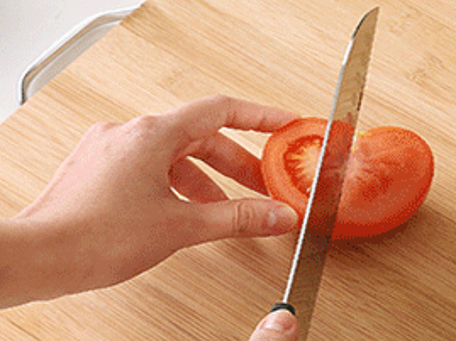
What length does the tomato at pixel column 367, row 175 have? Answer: 0.076 meters
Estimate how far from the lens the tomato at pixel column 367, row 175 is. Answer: 0.937 meters
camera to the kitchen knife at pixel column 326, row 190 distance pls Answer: 0.910 meters
